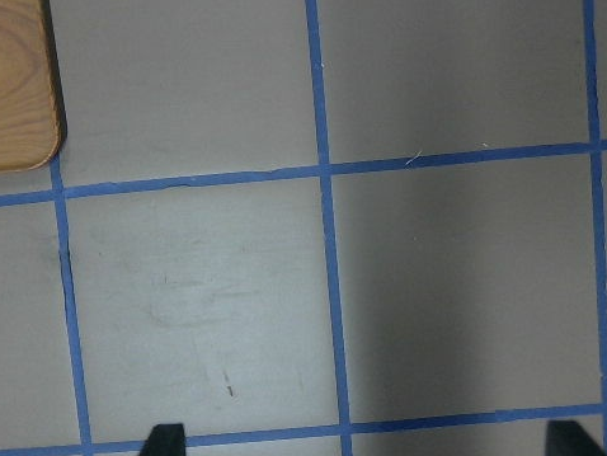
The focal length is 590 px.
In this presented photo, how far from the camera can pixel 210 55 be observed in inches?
20.57

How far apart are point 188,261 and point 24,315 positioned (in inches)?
6.32

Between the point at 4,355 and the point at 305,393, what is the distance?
0.281 metres

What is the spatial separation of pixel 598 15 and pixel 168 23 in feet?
1.244

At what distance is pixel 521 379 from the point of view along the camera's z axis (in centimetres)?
53.4

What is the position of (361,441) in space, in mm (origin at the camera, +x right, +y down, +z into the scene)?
(54, 198, 545)

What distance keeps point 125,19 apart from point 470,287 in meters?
0.391

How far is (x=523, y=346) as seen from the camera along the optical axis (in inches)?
20.94

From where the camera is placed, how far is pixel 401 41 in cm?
51.5

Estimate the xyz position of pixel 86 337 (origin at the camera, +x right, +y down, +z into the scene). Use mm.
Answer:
(-199, 101, 547)

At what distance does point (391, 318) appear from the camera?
1.754 ft

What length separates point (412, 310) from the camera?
0.533m

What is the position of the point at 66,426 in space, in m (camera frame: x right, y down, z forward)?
(-0.220, 0.185, 0.554)

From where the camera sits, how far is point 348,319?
1.759ft

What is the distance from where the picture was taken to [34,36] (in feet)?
1.719

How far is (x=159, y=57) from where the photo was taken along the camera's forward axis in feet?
1.721

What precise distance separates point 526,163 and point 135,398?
0.416 metres

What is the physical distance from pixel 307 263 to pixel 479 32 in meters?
0.255
